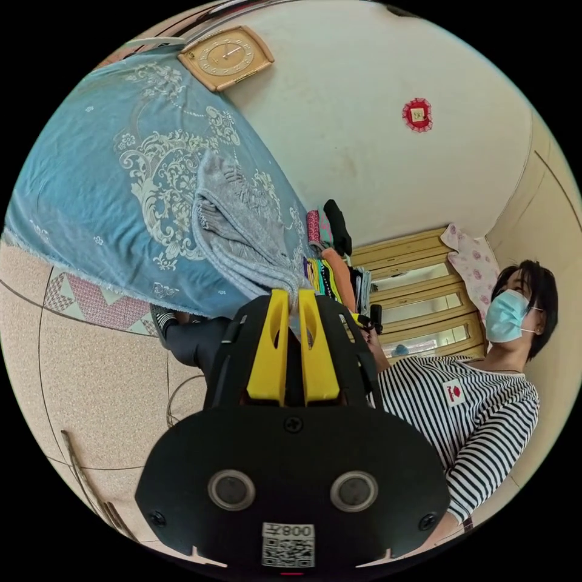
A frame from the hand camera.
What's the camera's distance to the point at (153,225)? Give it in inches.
About 10.6 in.
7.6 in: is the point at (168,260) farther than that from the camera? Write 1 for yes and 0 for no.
1
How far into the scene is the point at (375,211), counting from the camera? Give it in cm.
Roughly 163.5 cm.
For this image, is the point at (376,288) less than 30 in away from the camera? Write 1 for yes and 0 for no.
0
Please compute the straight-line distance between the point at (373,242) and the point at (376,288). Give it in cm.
Roughly 68.8 cm in a straight line.
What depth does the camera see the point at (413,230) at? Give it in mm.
1904 mm, roughly.
